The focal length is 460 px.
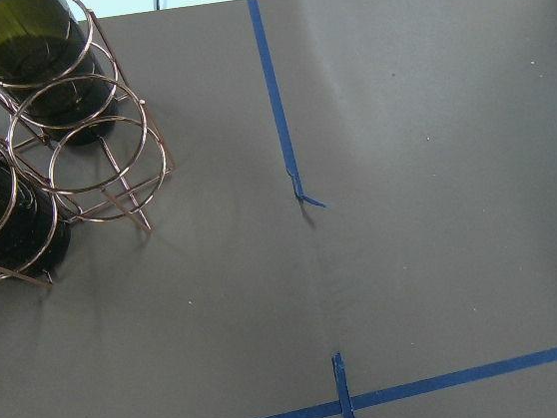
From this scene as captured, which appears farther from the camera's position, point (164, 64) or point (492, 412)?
point (164, 64)

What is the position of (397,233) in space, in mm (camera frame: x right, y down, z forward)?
(105, 22, 406)

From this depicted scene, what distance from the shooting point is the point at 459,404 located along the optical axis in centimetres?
36.1

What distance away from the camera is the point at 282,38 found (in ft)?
1.542

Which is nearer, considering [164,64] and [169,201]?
[169,201]

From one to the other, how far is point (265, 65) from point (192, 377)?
0.966ft

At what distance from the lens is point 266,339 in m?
0.374

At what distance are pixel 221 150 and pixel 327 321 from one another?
0.591 feet

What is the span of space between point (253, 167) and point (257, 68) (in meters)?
0.105

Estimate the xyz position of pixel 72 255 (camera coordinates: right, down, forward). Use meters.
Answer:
(-0.172, 0.039, 0.392)

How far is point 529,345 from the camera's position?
0.377 metres

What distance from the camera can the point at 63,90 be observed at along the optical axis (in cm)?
34.9

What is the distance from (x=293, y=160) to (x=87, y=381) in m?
0.249

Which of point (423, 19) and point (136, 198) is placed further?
point (423, 19)

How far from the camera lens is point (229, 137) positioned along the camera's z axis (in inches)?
17.00

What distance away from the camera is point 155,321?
0.376 metres

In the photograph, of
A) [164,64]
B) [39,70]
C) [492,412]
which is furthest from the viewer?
[164,64]

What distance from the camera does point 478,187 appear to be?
42.2 cm

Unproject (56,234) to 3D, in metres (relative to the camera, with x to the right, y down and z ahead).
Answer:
(-0.170, 0.020, 0.361)

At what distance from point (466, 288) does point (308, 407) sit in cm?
16.5

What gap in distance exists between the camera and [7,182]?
0.298 metres

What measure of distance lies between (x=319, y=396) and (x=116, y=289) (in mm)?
185

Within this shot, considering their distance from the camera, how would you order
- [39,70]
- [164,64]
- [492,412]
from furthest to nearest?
[164,64]
[492,412]
[39,70]
